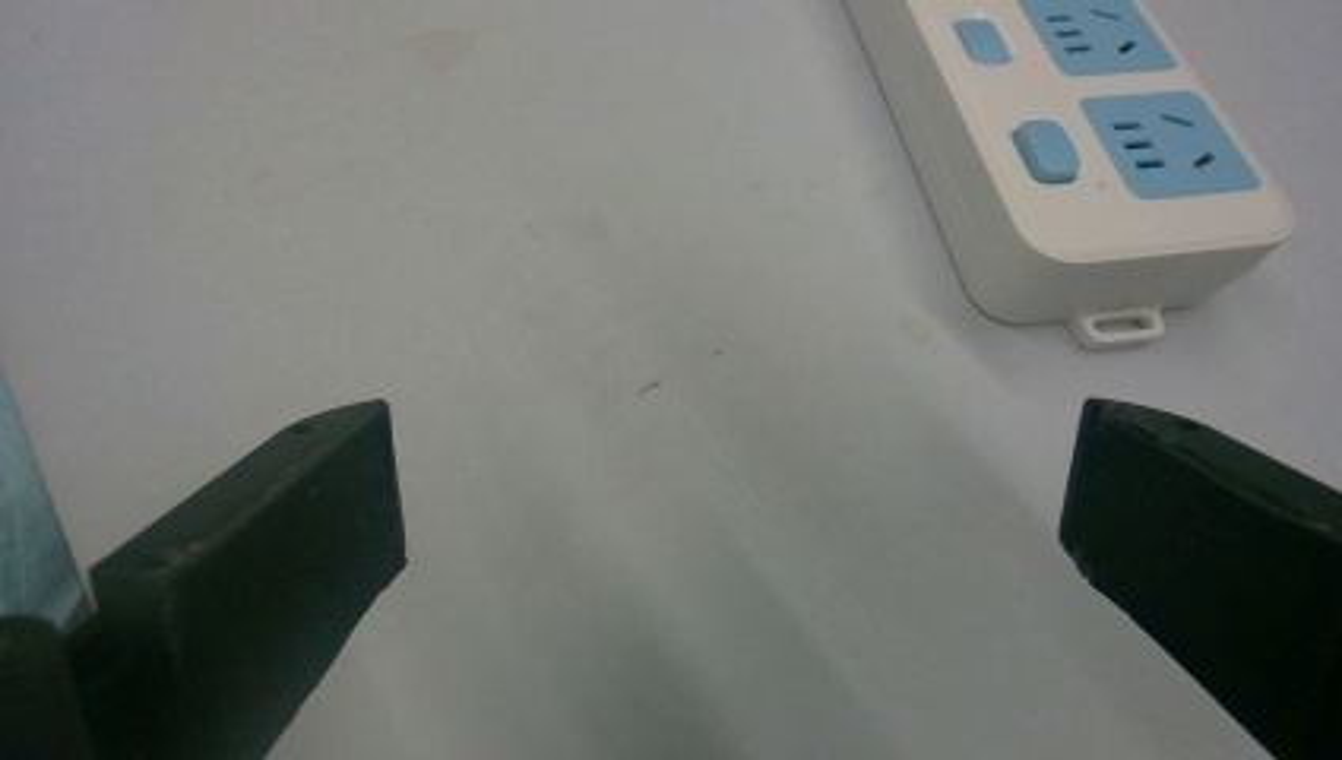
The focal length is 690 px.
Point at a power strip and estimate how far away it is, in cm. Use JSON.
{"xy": [1093, 144], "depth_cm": 16.9}
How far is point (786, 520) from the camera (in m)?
0.15
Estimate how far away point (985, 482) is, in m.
0.16
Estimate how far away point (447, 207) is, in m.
0.19
